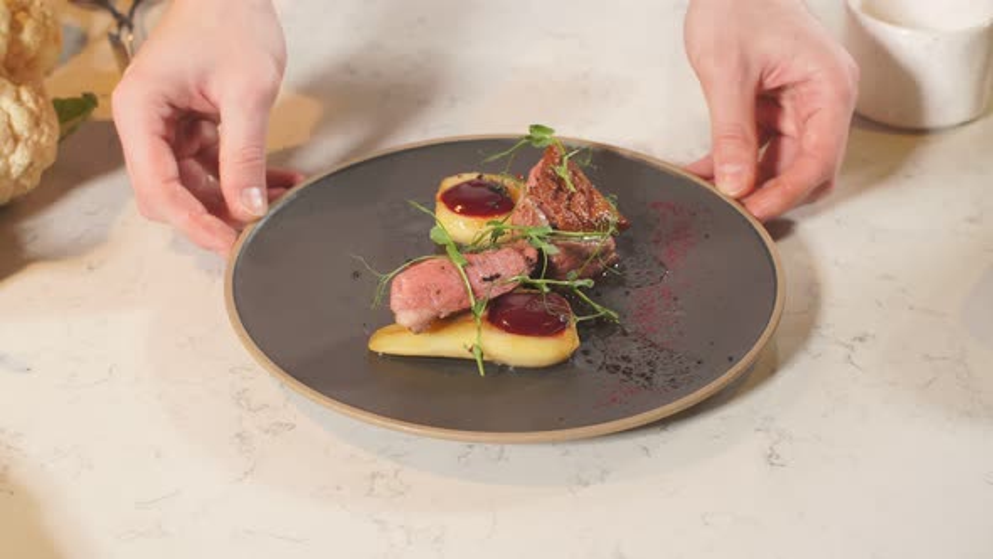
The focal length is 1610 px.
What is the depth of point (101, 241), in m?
0.90
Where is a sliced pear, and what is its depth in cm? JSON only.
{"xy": [465, 339], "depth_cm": 75.7}
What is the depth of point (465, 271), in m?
0.77
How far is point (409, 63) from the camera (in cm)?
108.4
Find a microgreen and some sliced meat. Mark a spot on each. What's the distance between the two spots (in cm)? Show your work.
Microgreen: at (461, 271), depth ≈ 76.7 cm
Sliced meat: at (450, 288), depth ≈ 76.2 cm
Gap in the image plane ≈ 1.0 cm
Depth gap = 76.7 - 76.2 = 0.5 cm
Total distance = √(gap in the image plane² + depth gap²) = √(1.0² + 0.5²) = 1.1 cm
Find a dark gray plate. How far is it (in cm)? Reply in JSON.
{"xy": [596, 391], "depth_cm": 73.7}
